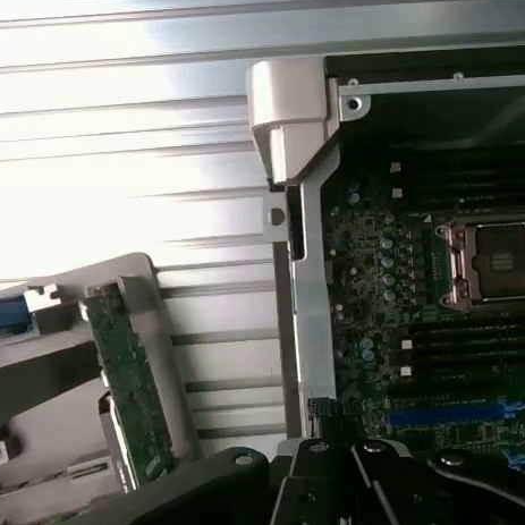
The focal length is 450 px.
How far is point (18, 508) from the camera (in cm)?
35.8
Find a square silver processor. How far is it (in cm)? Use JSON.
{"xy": [501, 253], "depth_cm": 35.6}
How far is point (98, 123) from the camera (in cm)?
37.6
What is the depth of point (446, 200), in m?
0.36
